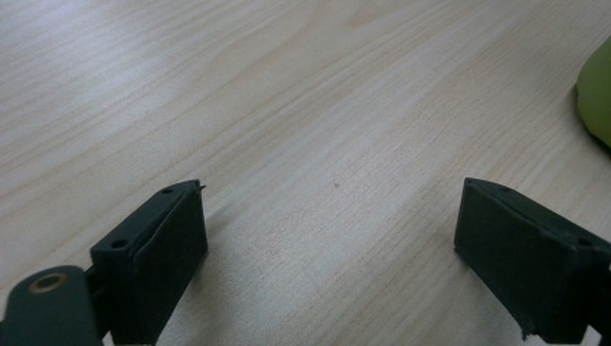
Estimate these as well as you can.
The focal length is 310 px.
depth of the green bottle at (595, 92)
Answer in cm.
11.6 cm.
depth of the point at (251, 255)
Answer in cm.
10.1 cm.
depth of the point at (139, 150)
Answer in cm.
12.0 cm.
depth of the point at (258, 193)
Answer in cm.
11.1 cm.
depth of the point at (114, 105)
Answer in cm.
13.0 cm.
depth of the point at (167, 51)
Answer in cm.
14.7 cm.
